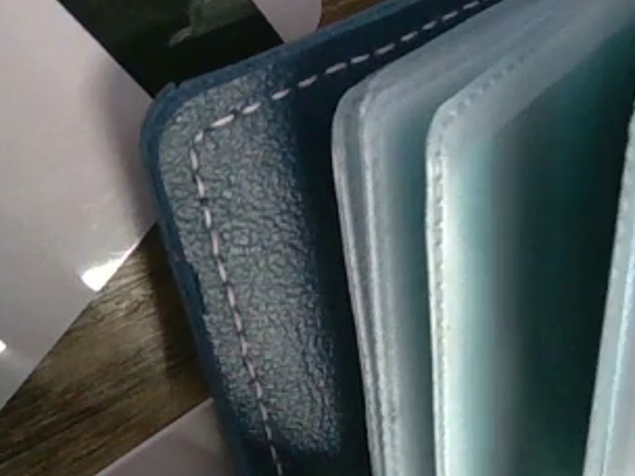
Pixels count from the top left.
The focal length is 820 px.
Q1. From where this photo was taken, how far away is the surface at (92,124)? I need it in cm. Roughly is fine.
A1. 7 centimeters

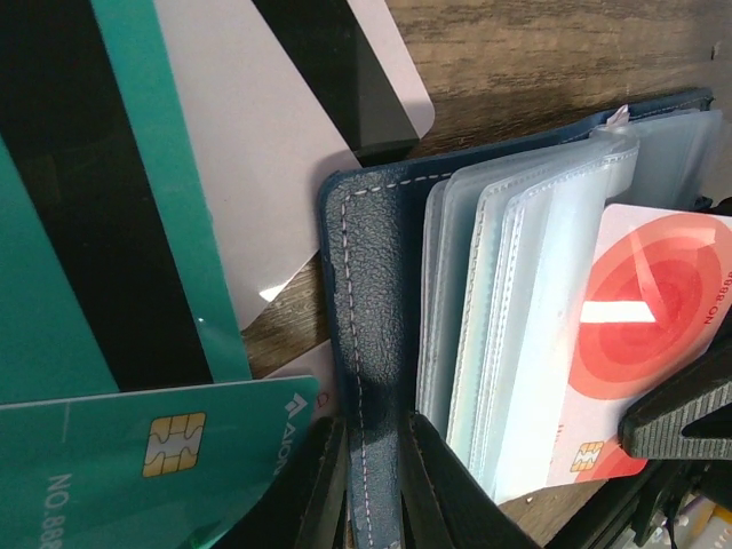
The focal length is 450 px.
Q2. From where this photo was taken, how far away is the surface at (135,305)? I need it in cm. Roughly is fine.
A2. 6 centimeters

